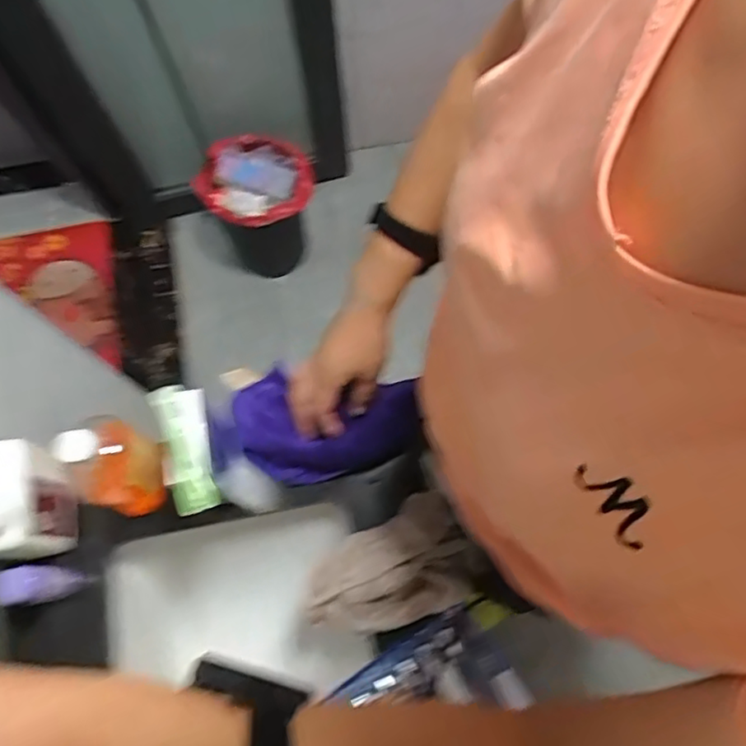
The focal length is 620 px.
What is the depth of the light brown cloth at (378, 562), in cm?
64.9
